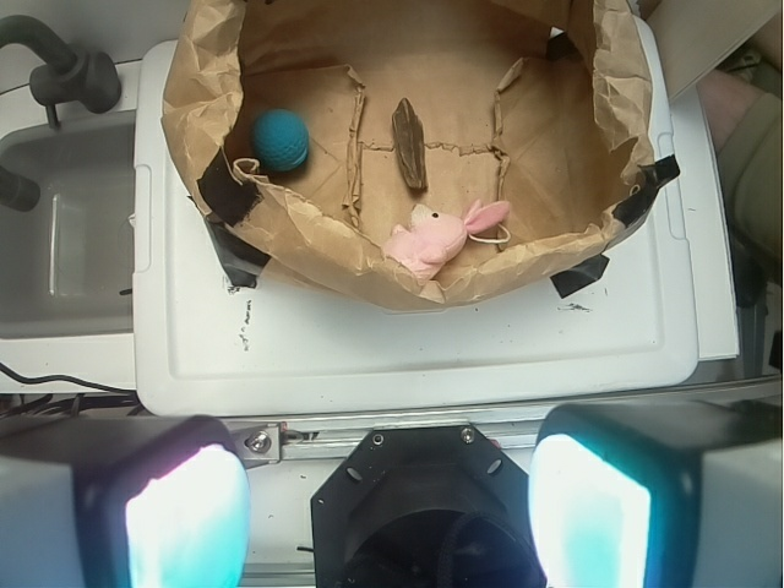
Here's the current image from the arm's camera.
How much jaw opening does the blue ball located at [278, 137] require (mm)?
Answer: 37 millimetres
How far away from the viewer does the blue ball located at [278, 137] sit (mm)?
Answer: 263 millimetres
